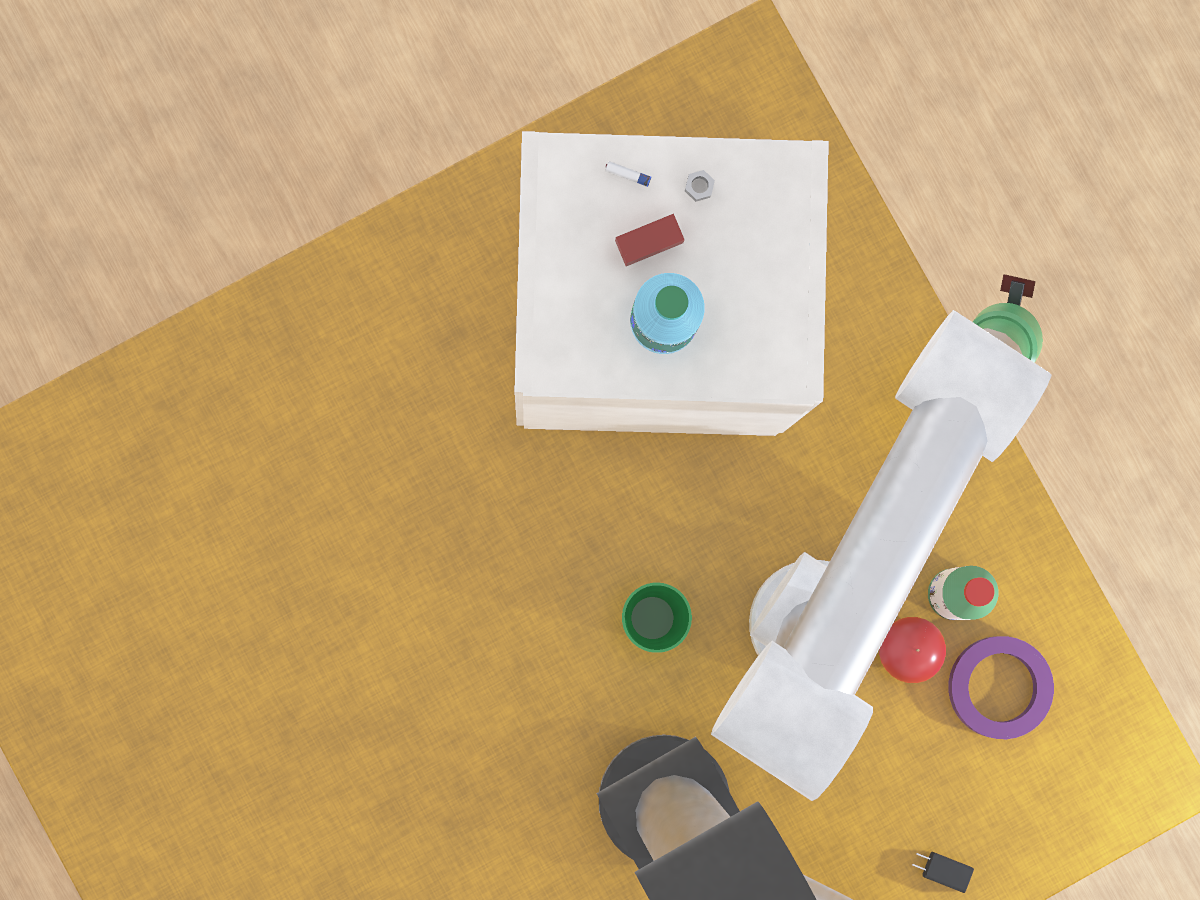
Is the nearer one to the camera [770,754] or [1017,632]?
[770,754]

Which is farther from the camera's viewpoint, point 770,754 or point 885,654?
point 885,654

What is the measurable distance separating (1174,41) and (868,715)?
1.595 meters

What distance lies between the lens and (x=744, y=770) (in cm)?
287.4

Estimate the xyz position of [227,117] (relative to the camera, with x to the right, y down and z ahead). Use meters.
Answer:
(-0.523, -0.467, 3.658)

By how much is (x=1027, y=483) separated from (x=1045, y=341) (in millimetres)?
800

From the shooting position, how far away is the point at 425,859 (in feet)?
9.377

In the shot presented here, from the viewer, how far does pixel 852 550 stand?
2.513 m

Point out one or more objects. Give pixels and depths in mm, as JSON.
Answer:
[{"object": "bottle", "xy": [667, 313], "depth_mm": 2358}]

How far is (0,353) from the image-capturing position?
11.898 ft

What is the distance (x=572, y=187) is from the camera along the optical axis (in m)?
2.506

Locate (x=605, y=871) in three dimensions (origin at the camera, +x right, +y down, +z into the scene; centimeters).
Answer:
(0.6, 46.3, 286.2)

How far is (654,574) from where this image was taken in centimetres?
288.6

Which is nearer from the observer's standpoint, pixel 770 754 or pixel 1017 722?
pixel 770 754

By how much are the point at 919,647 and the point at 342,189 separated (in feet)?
4.059

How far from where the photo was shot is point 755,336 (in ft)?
8.206

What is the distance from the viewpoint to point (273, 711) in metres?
2.865

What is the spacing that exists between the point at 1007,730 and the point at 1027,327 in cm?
45.8
